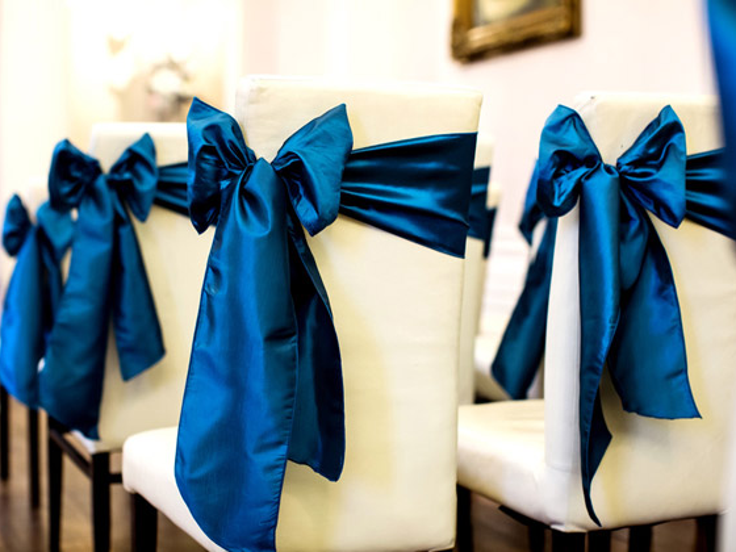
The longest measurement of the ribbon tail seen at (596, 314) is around 1.5 feet.
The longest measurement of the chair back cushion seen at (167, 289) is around 1.7 feet.
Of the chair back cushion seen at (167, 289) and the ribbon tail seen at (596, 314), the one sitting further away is the chair back cushion.
